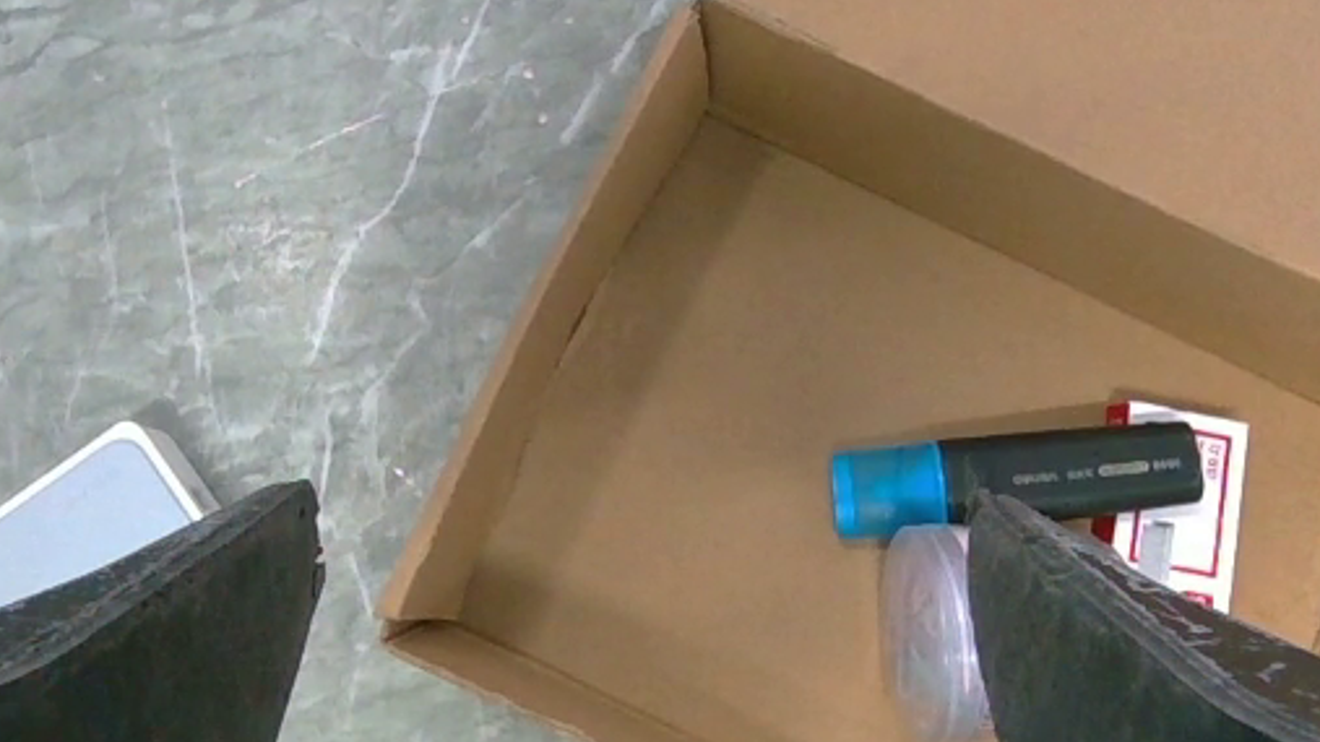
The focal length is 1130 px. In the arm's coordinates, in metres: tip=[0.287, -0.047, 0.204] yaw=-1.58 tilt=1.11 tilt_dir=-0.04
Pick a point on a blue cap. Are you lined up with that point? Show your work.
Blue cap: pixel (891, 482)
Going straight down, the gripper lands at: (623, 577)
Offset right in the picture ~ 0.077 m
Offset up in the picture ~ 0.027 m
Picture right, in the arm's axes = (cos(yaw), sin(yaw)) = (cos(-1.58), sin(-1.58)) = (-0.009, -1.000)
Picture up, in the arm's axes = (-sin(yaw), cos(yaw)) = (1.000, -0.009)
Move = offset right * picture right + offset up * picture up = 0.077 * (-0.009, -1.000) + 0.027 * (1.000, -0.009) = (0.026, -0.077) m
Target = tip + move = (0.287, -0.047) + (0.026, -0.077) = (0.313, -0.124) m
Distance to move = sqrt(0.026**2 + (-0.077)**2) = 0.081 m
Lined up (within 0.02 m)? 0.081 >= 0.02, so no
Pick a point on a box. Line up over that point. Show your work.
Box: pixel (1266, 22)
Going straight down, the gripper lands at: (623, 577)
Offset right in the picture ~ 0.184 m
Offset up in the picture ~ 0.159 m
Picture right, in the arm's axes = (cos(yaw), sin(yaw)) = (cos(-1.58), sin(-1.58)) = (-0.009, -1.000)
Picture up, in the arm's axes = (-sin(yaw), cos(yaw)) = (1.000, -0.009)
Move = offset right * picture right + offset up * picture up = 0.184 * (-0.009, -1.000) + 0.159 * (1.000, -0.009) = (0.157, -0.185) m
Target = tip + move = (0.287, -0.047) + (0.157, -0.185) = (0.444, -0.232) m
Distance to move = sqrt(0.157**2 + (-0.185)**2) = 0.243 m
Already lined up (within 0.02 m)? 0.243 >= 0.02, so no
